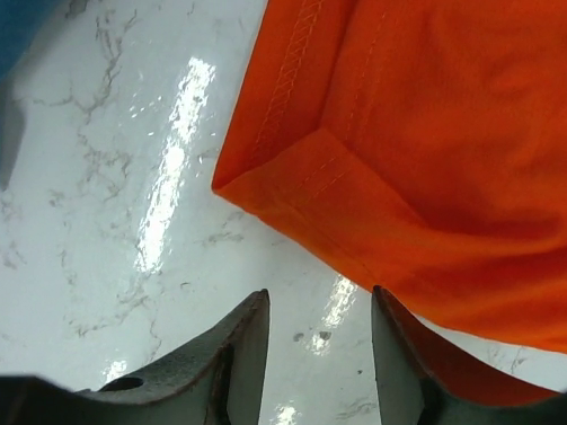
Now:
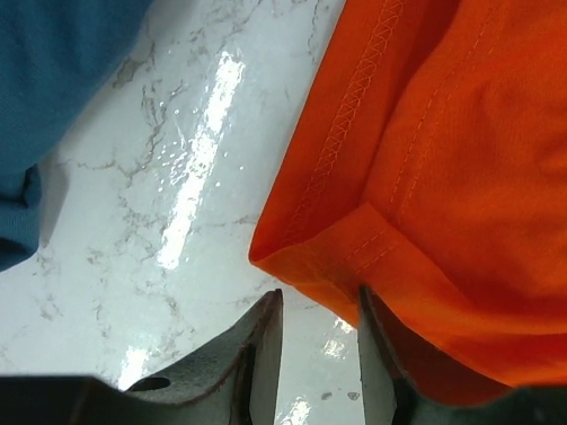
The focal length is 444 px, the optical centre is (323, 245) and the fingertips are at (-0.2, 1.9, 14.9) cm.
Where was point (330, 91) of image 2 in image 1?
[283, 19]
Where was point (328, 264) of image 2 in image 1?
[287, 188]
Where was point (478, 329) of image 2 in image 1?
[439, 255]
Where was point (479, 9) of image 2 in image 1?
out of view
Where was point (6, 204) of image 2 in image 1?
out of view
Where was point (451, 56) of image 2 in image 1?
out of view
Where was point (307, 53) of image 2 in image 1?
out of view
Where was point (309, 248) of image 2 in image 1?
[269, 171]
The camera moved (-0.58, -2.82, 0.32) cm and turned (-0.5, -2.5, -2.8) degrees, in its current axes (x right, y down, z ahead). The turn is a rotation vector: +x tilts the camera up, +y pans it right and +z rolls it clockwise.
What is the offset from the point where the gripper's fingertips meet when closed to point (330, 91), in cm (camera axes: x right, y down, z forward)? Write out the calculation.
Same point in image 1: (283, 19)
Lens distortion: small
With the camera's turn undone = (283, 19) rotated by (0.5, 2.5, 2.8) degrees = (314, 13)
Parallax in y = 13 − 91 = -78 px
Pixels from centre = 13 − 245 = -232 px
Depth = (focal length × move down − pixels from centre × move ahead) / parallax = (444 × (-2.82) − (-232) × 0.32) / (-78) = (-1252.08 − (-74.24)) / (-78) = -1177.84 / (-78) = 15.1 cm
Right of the camera = (x − centre x) × depth / focal length = (330 − 323) × 15.1 / 444 = 0.2 cm
Down from the camera = (y − centre y) × depth / focal length = (91 − 245) × 15.1 / 444 = -5.2 cm
From the fingertips = (right, down, depth) − fingertips = (0.2, -5.2, 15.1) − (-0.2, 1.9, 14.9) = (0.4, -7.1, 0.2) cm
Between the fingers? no
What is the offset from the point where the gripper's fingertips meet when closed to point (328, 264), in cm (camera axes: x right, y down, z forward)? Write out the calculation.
Same point in image 1: (287, 188)
Lens distortion: small
With the camera's turn undone = (287, 188) rotated by (0.5, 2.5, 2.8) degrees = (309, 183)
Parallax in y = 183 − 264 = -81 px
Pixels from centre = 183 − 245 = -62 px
Depth = (focal length × move down − pixels from centre × move ahead) / parallax = (444 × (-2.82) − (-62) × 0.32) / (-81) = (-1252.08 − (-19.84)) / (-81) = -1232.24 / (-81) = 15.2 cm
Right of the camera = (x − centre x) × depth / focal length = (328 − 323) × 15.2 / 444 = 0.2 cm
Down from the camera = (y − centre y) × depth / focal length = (264 − 245) × 15.2 / 444 = 0.7 cm
From the fingertips = (right, down, depth) − fingertips = (0.2, 0.7, 15.2) − (-0.2, 1.9, 14.9) = (0.4, -1.2, 0.3) cm
Between the fingers? maybe
